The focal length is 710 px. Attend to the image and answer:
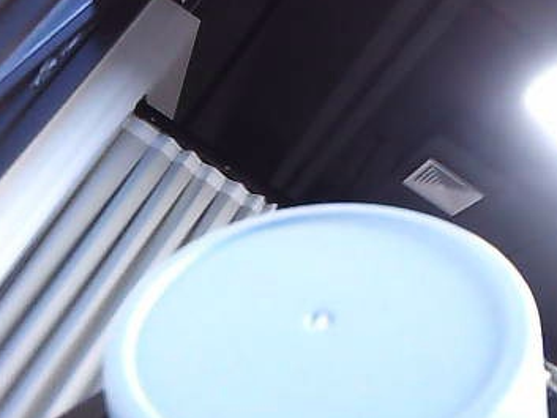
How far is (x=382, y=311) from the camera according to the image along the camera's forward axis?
0.092 meters

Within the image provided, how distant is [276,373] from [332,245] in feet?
0.077

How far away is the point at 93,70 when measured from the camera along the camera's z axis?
10.276ft

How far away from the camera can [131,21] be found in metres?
3.250

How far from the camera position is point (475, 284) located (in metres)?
0.094

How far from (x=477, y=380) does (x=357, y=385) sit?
0.047 feet

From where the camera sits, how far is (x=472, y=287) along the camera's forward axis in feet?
0.307

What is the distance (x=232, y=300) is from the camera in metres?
0.097

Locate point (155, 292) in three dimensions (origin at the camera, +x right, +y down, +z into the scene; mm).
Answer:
(-17, 12, 101)

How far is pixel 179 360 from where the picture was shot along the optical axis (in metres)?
0.091

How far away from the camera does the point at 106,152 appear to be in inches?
125.64

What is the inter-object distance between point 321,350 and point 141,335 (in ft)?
0.079

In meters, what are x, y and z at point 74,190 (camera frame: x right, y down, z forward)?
(-0.853, -0.078, 3.121)

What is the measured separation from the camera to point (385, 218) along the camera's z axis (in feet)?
0.350

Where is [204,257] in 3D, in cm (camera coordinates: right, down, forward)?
(-1.1, 0.7, 10.5)
